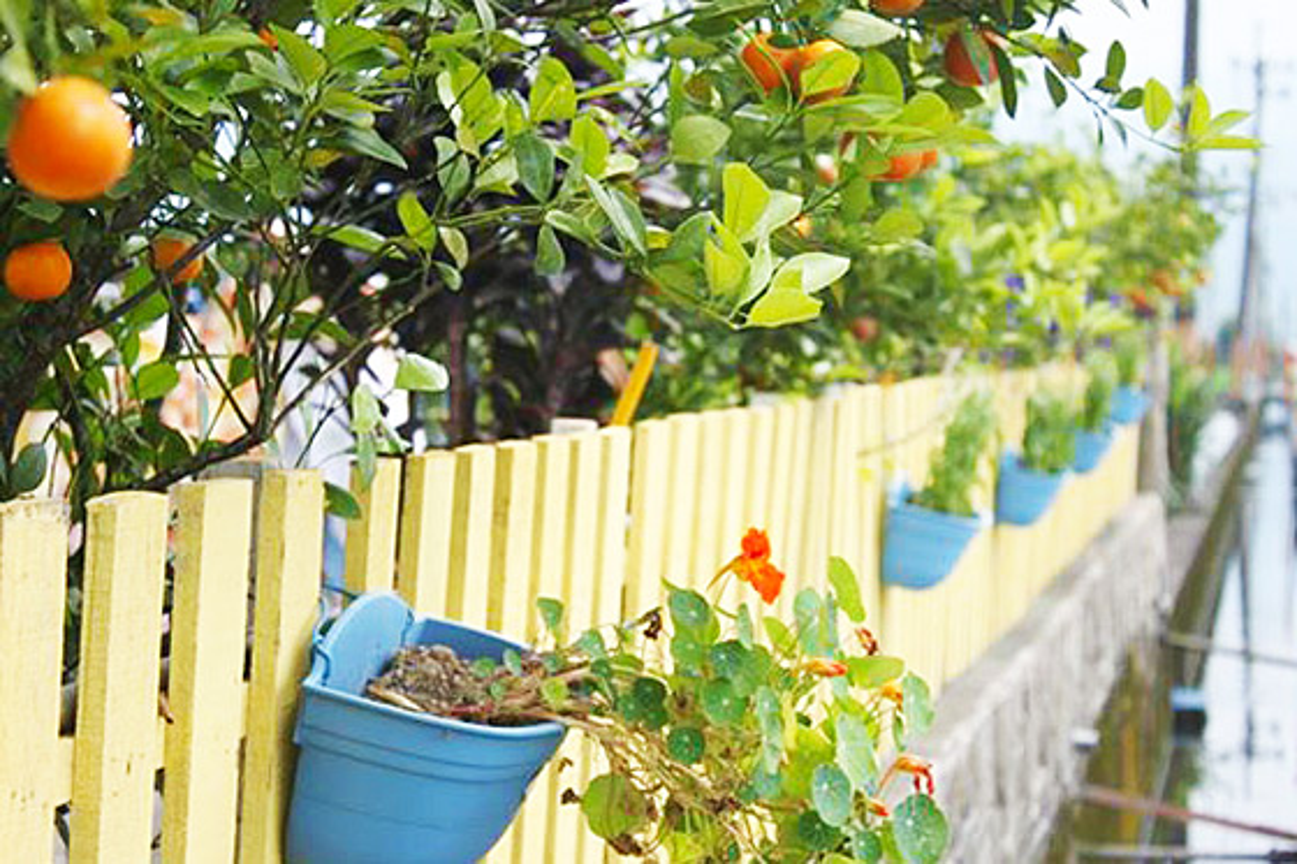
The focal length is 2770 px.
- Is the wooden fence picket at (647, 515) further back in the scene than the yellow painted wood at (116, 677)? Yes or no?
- Yes.
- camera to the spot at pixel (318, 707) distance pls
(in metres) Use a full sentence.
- Seen from the camera, the spot at pixel (318, 707) lies at a depth of 3.303 metres.
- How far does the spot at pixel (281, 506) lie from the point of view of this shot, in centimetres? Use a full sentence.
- The spot at pixel (281, 506) has a depth from the camera of 333.2 centimetres.
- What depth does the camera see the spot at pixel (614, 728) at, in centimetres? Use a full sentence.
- From the viewpoint of this photo, the spot at pixel (614, 728) is 335.5 centimetres away.
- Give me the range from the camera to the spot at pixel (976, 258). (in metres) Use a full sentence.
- The camera is separated from the spot at pixel (976, 258) by 5.946 metres.
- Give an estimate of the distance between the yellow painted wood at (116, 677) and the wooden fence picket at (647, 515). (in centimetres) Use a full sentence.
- The distance of the yellow painted wood at (116, 677) from the wooden fence picket at (647, 515) is about 128.0 centimetres.
